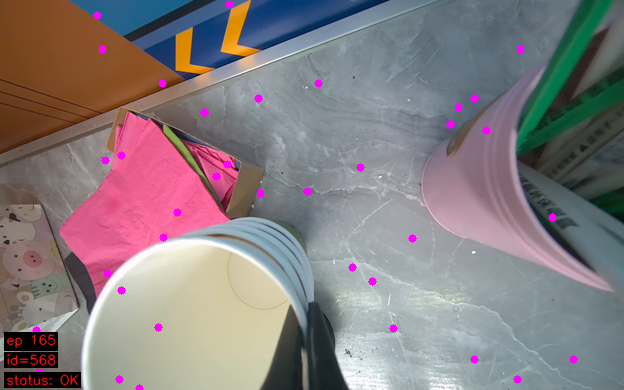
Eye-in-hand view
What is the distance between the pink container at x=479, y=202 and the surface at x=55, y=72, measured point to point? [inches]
20.0 inches.
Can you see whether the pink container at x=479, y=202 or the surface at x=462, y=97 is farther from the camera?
The surface at x=462, y=97.
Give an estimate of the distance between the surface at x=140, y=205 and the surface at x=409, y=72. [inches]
14.6 inches.
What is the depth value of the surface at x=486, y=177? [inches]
4.3 inches.
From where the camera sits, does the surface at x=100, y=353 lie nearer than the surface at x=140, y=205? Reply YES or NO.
YES.
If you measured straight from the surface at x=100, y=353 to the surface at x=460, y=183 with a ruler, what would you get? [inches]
7.6 inches.
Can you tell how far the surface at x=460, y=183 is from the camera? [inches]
5.4 inches.
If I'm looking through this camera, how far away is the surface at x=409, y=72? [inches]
9.8 inches.
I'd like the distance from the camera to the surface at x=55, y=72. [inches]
12.1 inches.
